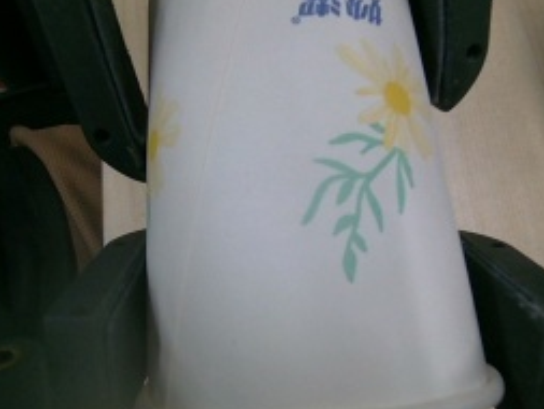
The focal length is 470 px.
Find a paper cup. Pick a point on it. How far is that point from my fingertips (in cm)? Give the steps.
Where the fingertips would meet: pixel (300, 259), depth ≈ 11.2 cm
Paper cup: pixel (317, 347), depth ≈ 5.5 cm
Ahead = object depth − fingertip depth = 5.5 − 11.2 = -5.7 cm
Right of the fingertips ≈ -0.2 cm
Down from the fingertips ≈ 0.7 cm
Total distance = √(ahead² + right² + down²) = √((-5.7)² + (-0.2)² + 0.7²) = 5.7 cm
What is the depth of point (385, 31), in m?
0.066
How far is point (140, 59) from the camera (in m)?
0.222
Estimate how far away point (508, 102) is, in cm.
18.6
